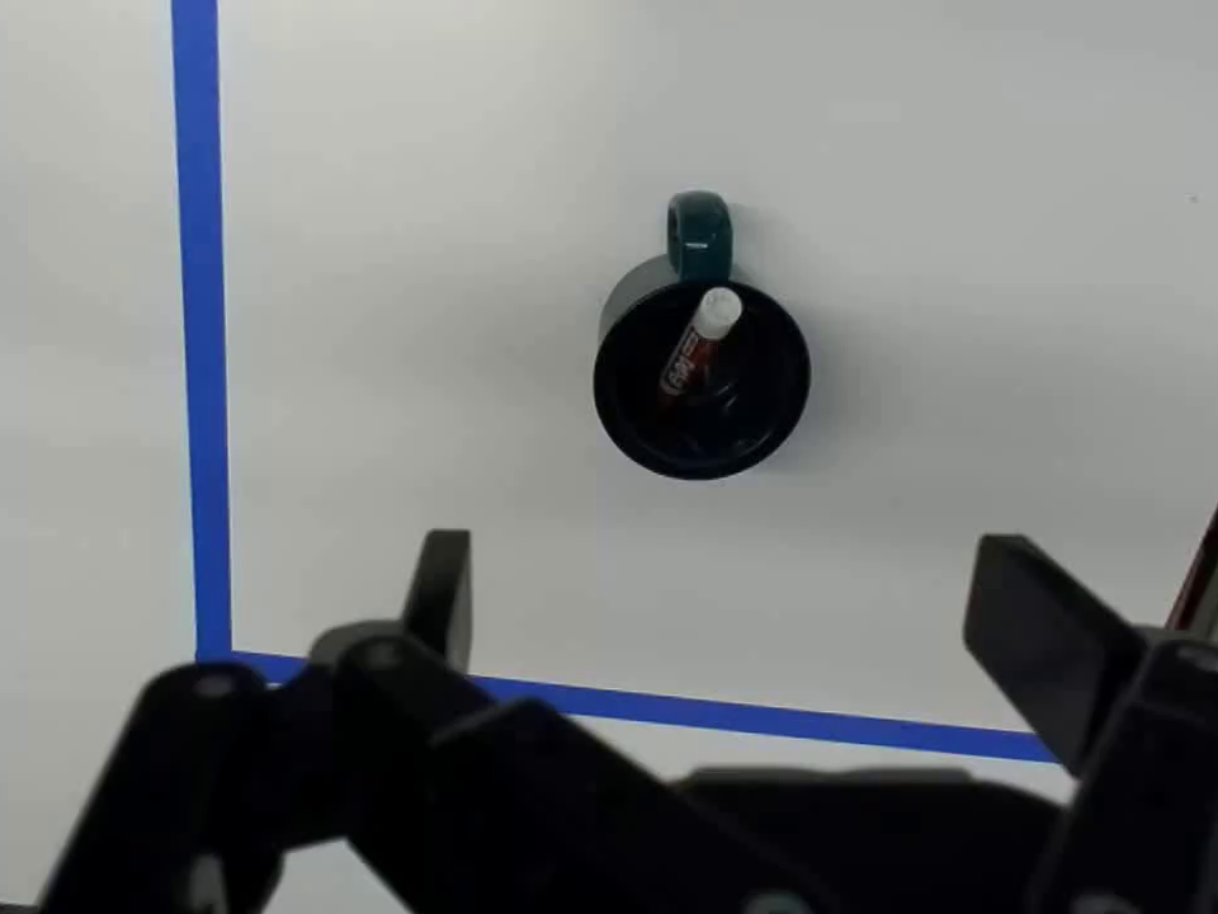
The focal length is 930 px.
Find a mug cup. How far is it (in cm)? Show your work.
Position in the image: (702, 466)
Edges: (594, 401), (771, 297)
Apparent size = sqrt((771 - 594)**2 + (401 - 297)**2) = 205 px
True size ~ 9.6 cm
Distance from the camera = focal length * true size / apparent size = 930 * 9.6 / 205 = 43.6 cm
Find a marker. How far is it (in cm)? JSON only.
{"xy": [695, 348], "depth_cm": 44.7}
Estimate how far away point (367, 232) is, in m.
0.515
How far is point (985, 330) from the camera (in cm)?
52.7
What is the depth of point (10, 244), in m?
0.524
